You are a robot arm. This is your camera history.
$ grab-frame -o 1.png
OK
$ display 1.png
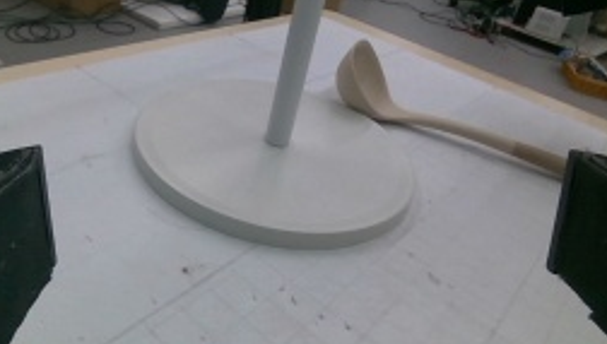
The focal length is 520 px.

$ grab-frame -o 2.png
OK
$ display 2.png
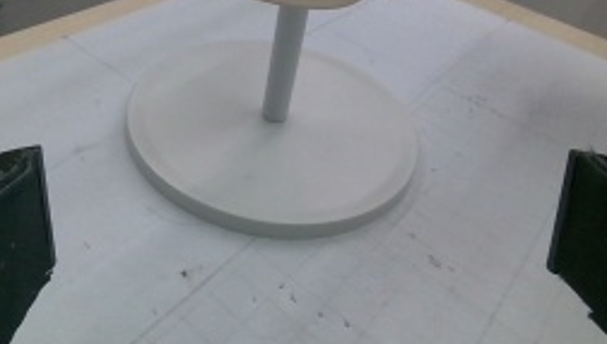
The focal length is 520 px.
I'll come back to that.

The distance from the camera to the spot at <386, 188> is 34 centimeters.
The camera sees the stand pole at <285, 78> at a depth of 34 centimeters.
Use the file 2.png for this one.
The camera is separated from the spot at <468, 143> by 41 centimeters.
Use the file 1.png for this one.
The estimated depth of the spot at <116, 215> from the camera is 29 centimeters.
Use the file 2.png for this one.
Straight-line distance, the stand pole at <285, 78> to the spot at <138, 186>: 12 centimeters.
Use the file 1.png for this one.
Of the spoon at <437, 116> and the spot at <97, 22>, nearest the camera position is the spoon at <437, 116>.
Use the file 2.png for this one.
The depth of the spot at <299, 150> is 35 centimeters.
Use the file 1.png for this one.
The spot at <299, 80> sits 35 centimeters from the camera.
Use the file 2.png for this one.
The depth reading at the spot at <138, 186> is 31 centimeters.
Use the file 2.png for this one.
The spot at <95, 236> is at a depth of 28 centimeters.
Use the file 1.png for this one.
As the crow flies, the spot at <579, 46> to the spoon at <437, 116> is 351 centimeters.
